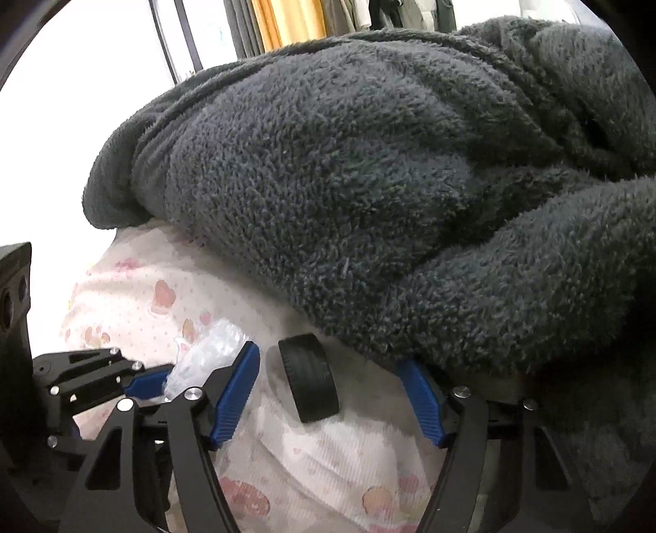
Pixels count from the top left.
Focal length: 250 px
[request] Fingers open to 1 cm. Is the toy tyre too wide for them?
A) Yes
B) No
[reply] A
[request] In terms of the image's left and right, which way does the roll go to reach the toy tyre?
A) right
B) left
[reply] A
